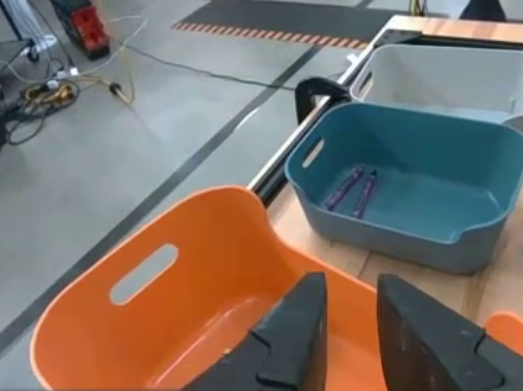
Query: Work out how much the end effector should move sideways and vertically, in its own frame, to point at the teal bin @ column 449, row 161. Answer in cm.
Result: Right 13.3 cm / down 6.3 cm
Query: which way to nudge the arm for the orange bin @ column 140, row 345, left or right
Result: Left
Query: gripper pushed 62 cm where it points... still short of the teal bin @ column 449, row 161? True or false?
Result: False
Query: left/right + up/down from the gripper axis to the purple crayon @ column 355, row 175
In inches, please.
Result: Right 1.6 in / down 3.5 in
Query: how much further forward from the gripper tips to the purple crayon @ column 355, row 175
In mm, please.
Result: Approximately 417 mm
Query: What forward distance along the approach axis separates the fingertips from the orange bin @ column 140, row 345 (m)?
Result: Approximately 0.211 m
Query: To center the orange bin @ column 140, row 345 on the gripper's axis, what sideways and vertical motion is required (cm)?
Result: Left 14.1 cm / down 16.6 cm
